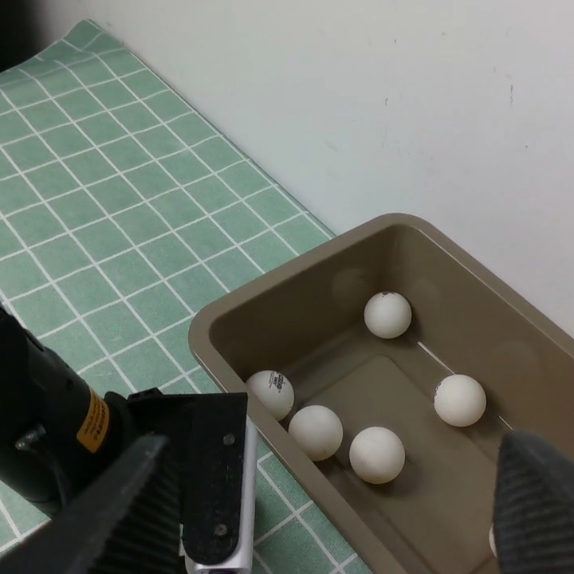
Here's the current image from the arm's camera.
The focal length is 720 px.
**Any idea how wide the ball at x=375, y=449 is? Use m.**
roughly 0.04 m

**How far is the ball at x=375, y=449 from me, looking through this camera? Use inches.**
roughly 21 in

